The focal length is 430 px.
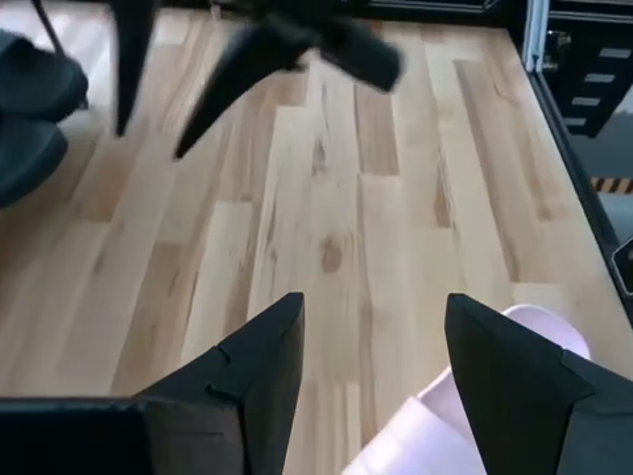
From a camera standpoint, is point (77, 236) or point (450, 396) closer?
point (450, 396)

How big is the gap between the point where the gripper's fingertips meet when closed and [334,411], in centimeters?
22.1

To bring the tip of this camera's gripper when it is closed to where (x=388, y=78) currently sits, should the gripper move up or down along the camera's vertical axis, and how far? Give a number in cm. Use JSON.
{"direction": "up", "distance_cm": 9.5}

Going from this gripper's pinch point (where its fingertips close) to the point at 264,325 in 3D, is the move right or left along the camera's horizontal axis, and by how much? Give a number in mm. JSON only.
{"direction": "left", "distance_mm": 27}

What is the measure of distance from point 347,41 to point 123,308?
0.270 metres

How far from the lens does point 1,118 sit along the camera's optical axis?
36.3 cm

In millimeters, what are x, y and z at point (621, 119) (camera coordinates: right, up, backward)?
(1438, 557, -1910)

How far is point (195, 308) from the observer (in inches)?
13.76

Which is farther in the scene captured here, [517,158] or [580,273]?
[517,158]

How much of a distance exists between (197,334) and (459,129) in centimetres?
35.3

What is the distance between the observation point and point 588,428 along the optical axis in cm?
5.3

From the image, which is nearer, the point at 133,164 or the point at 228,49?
the point at 228,49

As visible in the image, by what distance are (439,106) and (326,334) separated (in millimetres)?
319

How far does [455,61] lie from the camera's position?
558 mm

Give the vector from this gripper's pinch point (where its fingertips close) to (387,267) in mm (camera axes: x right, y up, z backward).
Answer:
(45, -6, -264)

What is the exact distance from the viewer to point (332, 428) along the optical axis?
29.7 cm

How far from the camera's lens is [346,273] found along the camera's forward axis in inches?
14.49

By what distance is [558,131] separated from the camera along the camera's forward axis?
481mm

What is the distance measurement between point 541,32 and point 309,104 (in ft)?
1.077

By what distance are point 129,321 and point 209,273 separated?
7.0 cm

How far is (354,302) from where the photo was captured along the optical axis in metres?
0.352

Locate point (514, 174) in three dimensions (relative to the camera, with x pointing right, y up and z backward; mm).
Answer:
(210, 66, -438)

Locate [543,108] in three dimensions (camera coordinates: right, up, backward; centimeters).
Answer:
(27.8, 15.8, -50.4)

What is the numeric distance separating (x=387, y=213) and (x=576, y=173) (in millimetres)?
220

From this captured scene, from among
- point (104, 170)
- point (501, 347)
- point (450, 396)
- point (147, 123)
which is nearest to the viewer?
point (501, 347)

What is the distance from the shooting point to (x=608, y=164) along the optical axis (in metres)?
1.728

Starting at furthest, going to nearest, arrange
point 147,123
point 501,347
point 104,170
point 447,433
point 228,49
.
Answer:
point 147,123 > point 104,170 > point 447,433 > point 228,49 > point 501,347
